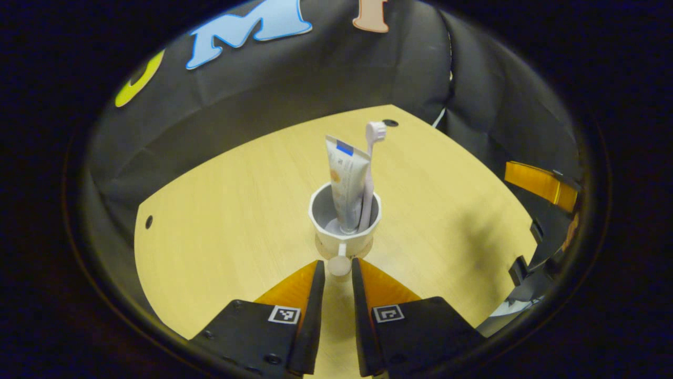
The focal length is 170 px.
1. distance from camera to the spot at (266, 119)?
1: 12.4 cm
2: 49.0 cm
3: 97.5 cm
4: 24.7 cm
2
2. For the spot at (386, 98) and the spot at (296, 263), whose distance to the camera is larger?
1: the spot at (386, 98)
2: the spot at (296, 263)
1
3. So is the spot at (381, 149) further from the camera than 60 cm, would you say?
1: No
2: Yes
1
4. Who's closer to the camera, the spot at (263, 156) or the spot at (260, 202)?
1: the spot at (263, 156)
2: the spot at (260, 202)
2
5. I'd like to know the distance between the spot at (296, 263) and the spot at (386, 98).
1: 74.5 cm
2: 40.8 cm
1
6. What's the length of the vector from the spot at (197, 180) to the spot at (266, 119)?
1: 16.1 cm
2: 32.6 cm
2
